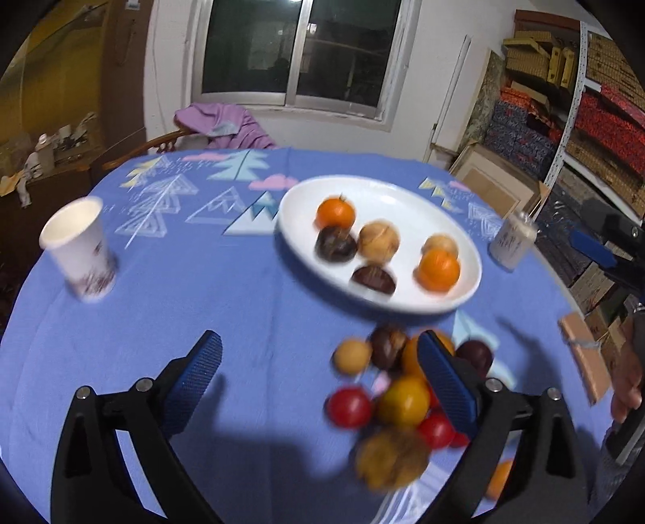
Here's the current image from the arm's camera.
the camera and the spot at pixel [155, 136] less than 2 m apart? Yes.
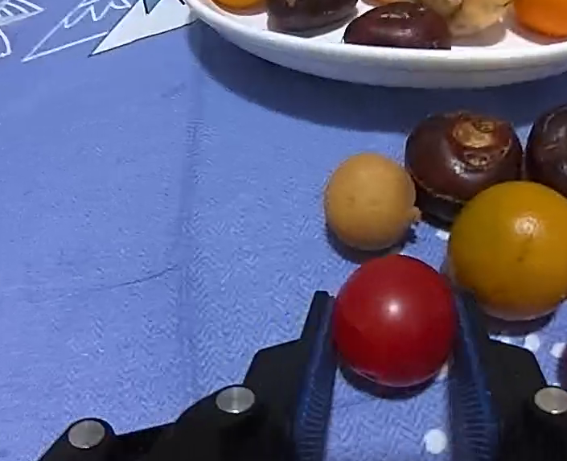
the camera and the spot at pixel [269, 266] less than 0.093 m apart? No.
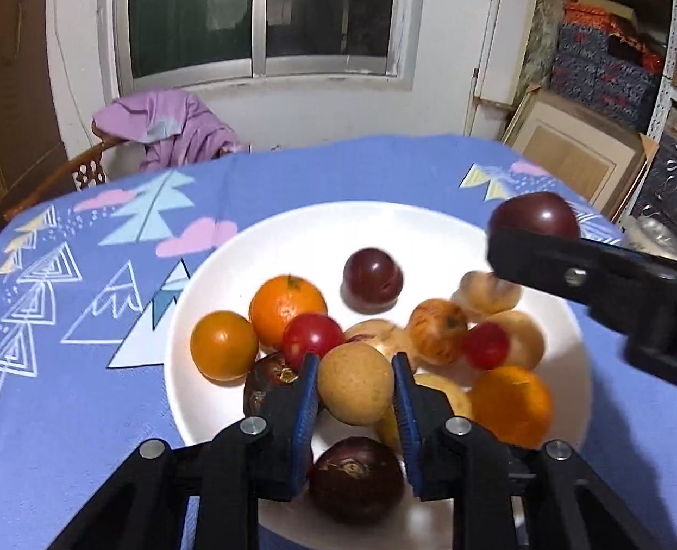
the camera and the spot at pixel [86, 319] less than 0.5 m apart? Yes.
